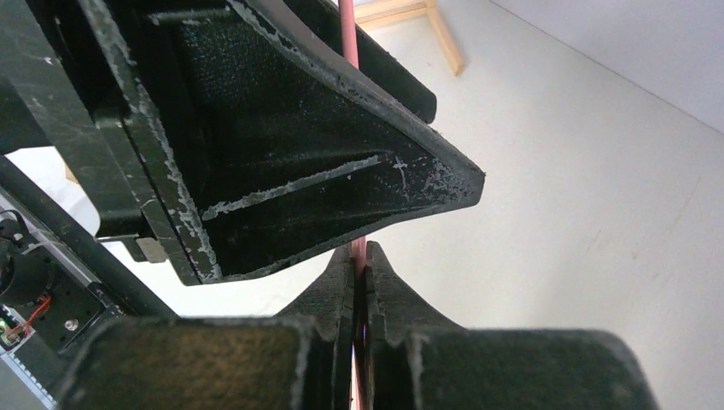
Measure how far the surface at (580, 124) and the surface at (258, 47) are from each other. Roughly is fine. ~0.62 metres
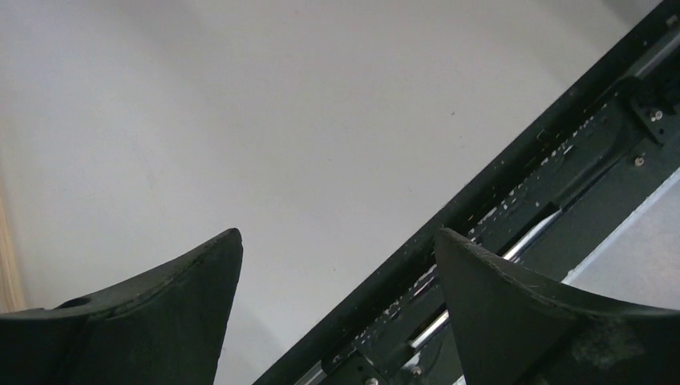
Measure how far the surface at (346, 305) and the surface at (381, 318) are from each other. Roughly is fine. ~0.04 metres
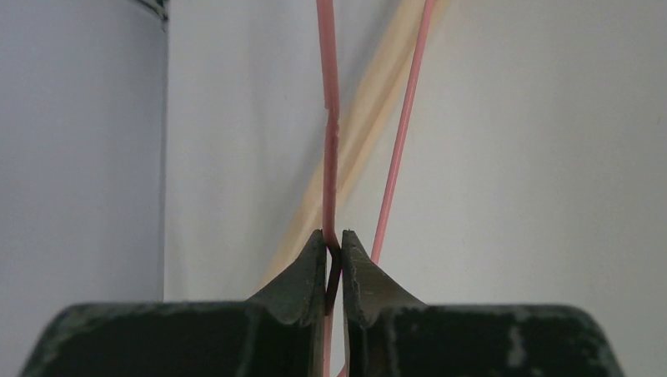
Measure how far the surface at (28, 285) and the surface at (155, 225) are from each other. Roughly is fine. ~0.14 metres
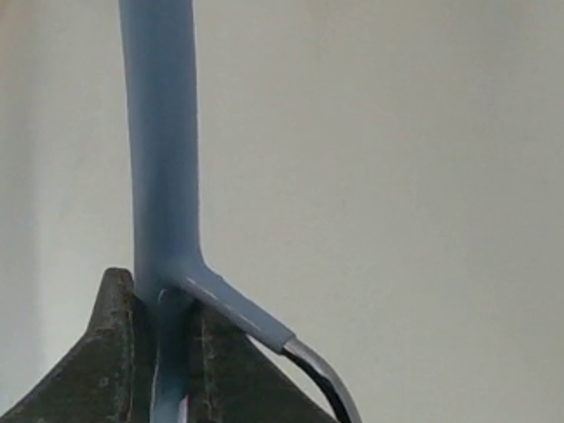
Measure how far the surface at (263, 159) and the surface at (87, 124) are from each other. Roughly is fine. ~0.15 metres
